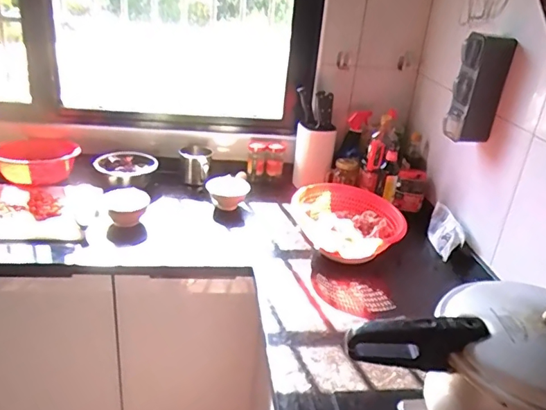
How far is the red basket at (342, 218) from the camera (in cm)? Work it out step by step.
Opposite edges: (297, 223), (407, 223)
Real size ≈ 30.5 cm
Size in the image = 407 - 297 = 110 px
Focal length ≈ 490 px
Depth = focal length * real size / size in the image = 490 * 30.5 / 110 = 135.9 cm
